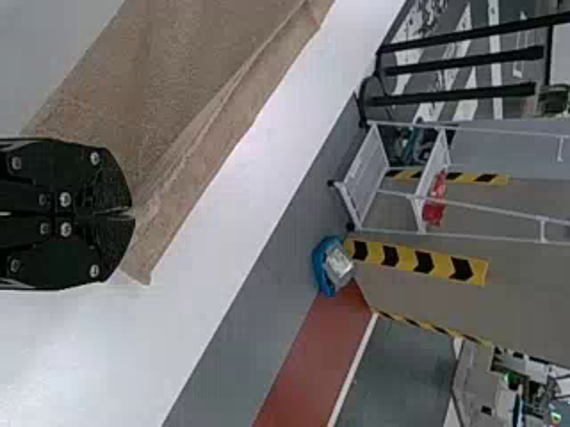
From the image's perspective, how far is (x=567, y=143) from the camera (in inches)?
86.90

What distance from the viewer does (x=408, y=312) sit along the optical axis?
102.71 inches

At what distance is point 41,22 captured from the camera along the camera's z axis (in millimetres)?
268

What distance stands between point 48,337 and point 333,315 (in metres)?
2.288

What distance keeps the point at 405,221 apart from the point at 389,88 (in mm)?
950

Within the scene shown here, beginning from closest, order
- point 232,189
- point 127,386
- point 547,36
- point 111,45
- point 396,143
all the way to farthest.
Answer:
point 111,45
point 127,386
point 232,189
point 396,143
point 547,36

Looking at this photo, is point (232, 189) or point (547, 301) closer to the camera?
point (232, 189)

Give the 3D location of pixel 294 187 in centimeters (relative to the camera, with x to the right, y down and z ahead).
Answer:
(1.3, -3.6, 54.3)

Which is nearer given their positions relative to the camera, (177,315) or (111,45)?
(111,45)

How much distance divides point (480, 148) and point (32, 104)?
266.5 cm

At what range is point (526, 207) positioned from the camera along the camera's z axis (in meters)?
2.101

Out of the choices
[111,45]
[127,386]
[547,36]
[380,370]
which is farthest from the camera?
[547,36]

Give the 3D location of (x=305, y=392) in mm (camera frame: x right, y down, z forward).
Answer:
(117, 1049, 2274)

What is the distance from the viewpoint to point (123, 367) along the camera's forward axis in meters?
0.355

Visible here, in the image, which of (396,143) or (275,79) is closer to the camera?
(275,79)

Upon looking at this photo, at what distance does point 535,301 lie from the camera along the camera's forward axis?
1.900 metres

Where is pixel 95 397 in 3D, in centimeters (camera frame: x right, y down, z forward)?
(-17.0, 16.5, 33.5)

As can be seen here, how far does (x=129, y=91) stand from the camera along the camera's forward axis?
0.321m

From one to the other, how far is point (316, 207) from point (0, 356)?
1.911 metres

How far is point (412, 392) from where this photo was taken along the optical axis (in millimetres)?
4061

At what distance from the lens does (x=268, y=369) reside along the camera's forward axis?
76.41 inches

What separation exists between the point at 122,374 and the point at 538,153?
256.5cm

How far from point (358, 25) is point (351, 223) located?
6.098 feet
